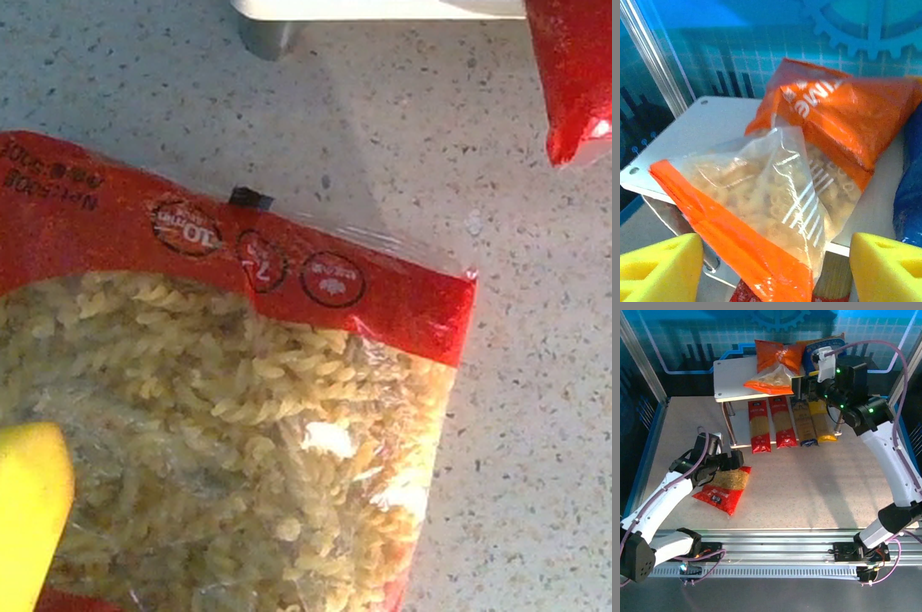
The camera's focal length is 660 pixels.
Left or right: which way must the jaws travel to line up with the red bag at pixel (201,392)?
left
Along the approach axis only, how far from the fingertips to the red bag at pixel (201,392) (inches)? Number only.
3.1
